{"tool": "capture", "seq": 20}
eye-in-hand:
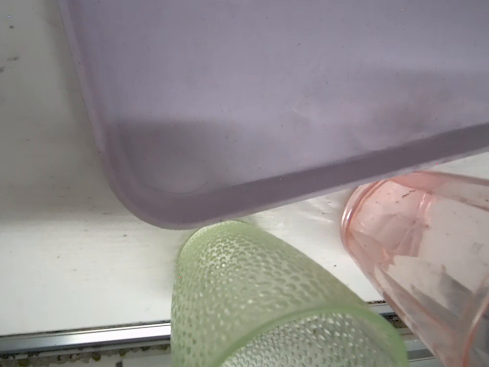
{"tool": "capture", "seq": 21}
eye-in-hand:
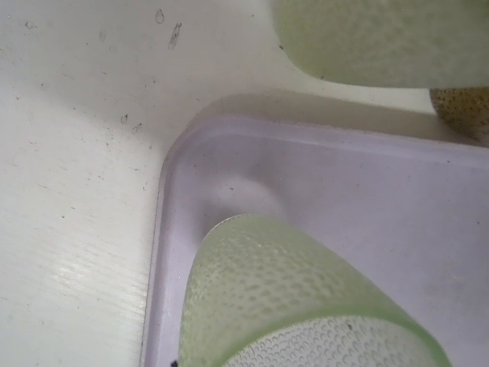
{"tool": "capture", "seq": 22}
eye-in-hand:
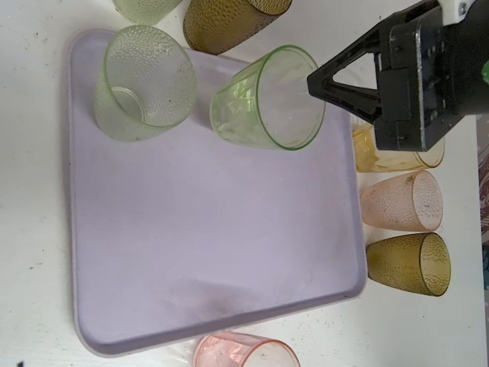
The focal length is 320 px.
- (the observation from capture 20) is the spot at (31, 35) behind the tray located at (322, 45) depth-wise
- No
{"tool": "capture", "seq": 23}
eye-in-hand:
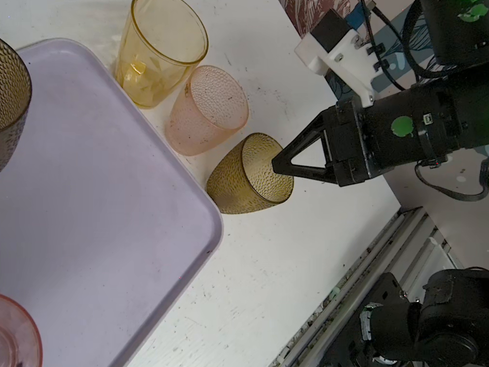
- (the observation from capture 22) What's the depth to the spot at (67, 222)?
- 24.8 cm, roughly.
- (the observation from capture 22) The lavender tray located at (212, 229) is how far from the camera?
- That's 33.6 cm.
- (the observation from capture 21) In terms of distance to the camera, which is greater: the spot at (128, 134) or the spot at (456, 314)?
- I'd go with the spot at (456, 314).
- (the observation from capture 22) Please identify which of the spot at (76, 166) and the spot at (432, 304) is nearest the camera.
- Pretty sure it's the spot at (76, 166).
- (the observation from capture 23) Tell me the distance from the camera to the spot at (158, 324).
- The camera is 27.6 cm from the spot at (158, 324).
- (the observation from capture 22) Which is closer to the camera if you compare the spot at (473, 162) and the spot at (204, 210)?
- The spot at (204, 210), by the look of it.
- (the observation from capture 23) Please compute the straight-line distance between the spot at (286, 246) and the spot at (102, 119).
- Estimated: 26.8 cm.
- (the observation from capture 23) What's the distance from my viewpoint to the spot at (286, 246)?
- Somewhere near 43.2 cm.
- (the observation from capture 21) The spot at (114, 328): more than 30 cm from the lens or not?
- No
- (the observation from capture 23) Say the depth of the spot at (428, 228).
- 66.8 cm or so.
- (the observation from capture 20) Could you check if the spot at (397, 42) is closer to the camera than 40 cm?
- Yes
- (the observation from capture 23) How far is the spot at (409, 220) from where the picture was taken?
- The camera is 66.1 cm from the spot at (409, 220).
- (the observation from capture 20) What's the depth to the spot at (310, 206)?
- 17.5 cm, roughly.
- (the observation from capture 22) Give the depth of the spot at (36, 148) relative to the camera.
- Roughly 24.2 cm.
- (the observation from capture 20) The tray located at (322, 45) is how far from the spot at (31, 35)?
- Estimated: 11.3 cm.
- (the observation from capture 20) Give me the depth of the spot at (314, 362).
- I'd estimate 13.1 cm.
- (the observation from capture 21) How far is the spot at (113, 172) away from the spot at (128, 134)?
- Best guess: 2.0 cm.
